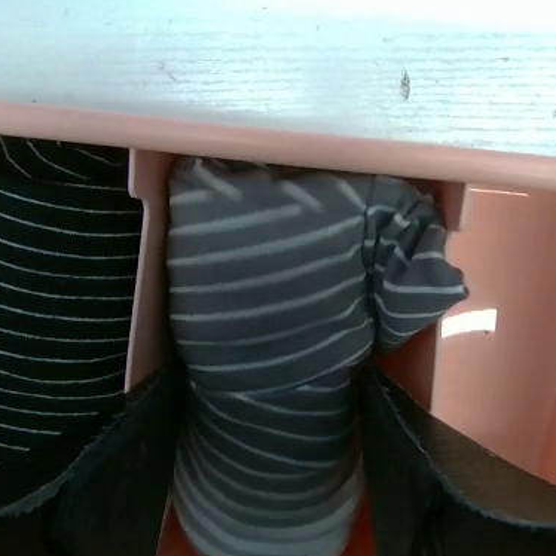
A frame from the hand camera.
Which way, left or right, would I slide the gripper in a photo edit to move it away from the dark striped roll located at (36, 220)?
right

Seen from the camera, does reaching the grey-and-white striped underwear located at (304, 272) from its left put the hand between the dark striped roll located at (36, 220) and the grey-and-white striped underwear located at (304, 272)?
yes

